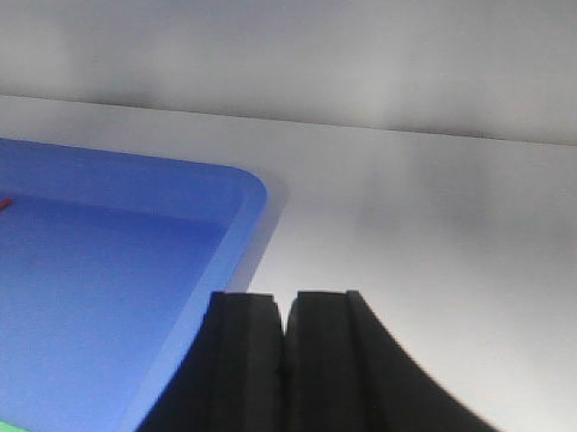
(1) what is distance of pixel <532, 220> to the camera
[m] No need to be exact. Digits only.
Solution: 0.38
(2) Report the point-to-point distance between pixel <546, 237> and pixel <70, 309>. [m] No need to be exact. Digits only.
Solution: 0.28
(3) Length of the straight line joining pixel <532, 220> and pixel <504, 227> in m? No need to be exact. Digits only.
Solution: 0.02
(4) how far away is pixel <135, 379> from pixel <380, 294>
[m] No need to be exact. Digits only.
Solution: 0.13
